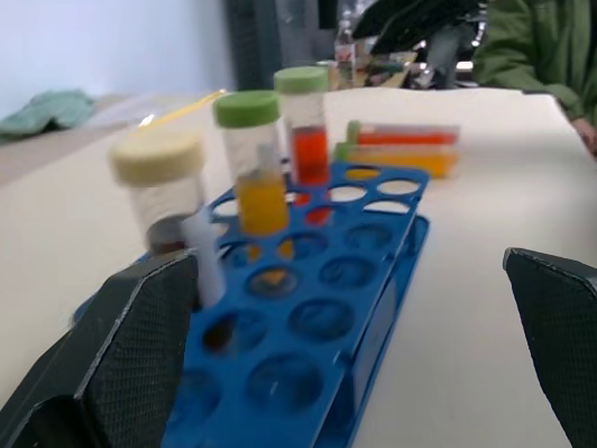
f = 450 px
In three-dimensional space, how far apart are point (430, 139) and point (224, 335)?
about 302 millimeters

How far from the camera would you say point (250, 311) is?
about 188 millimeters

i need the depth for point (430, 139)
about 413 millimeters

